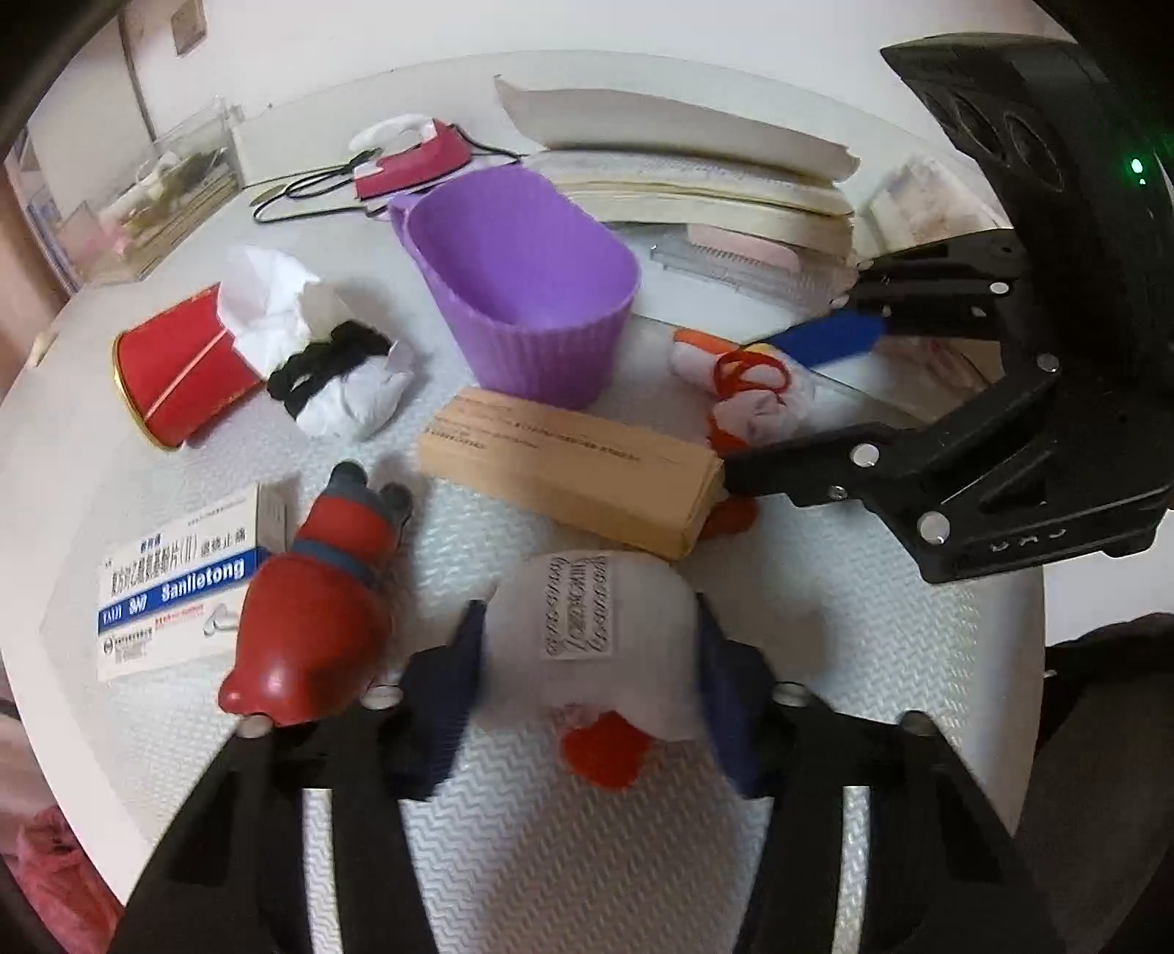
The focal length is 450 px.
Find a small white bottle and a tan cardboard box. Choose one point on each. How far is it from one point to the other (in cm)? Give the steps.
Small white bottle: pixel (597, 630), depth ≈ 9.3 cm
Tan cardboard box: pixel (573, 470), depth ≈ 12.1 cm
Gap across the image ≈ 3.6 cm
Depth gap = 12.1 - 9.3 = 2.8 cm
Distance = sqrt(gap across the image^2 + depth gap^2) = sqrt(3.6^2 + 2.8^2) = 4.6 cm
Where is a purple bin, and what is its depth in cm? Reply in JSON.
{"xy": [529, 294], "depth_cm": 15.4}
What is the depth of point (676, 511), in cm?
11.0
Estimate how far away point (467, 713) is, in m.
0.088
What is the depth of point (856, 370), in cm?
16.3
